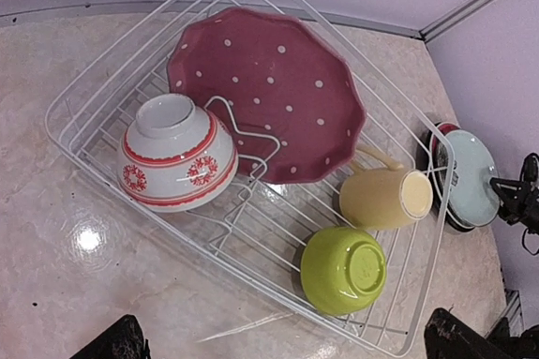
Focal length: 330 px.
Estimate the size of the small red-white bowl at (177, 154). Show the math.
Actual size ≈ 9.2 cm
Edges: (142, 204), (208, 113)
Size in the image = √((208 − 142)² + (204 − 113)²) = 112 px
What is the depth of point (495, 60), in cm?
65.5
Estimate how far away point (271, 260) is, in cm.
37.8
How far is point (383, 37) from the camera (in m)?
0.64
